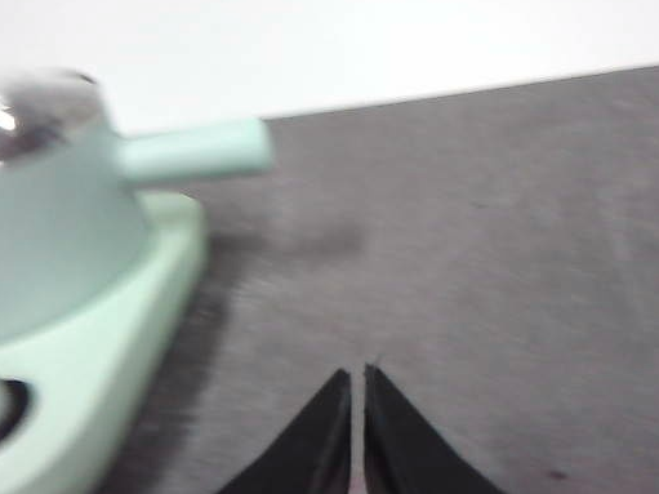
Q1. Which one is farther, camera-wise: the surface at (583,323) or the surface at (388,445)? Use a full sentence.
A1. For the surface at (583,323) versus the surface at (388,445), the deeper object is the surface at (583,323).

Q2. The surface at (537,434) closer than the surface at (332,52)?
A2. Yes.

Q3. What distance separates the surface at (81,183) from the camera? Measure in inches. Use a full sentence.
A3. The z-distance from the camera to the surface at (81,183) is 12 inches.

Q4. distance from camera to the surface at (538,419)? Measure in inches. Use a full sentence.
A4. The surface at (538,419) is at a depth of 10 inches.

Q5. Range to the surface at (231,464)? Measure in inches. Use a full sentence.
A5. From the viewpoint of this photo, the surface at (231,464) is 11 inches away.

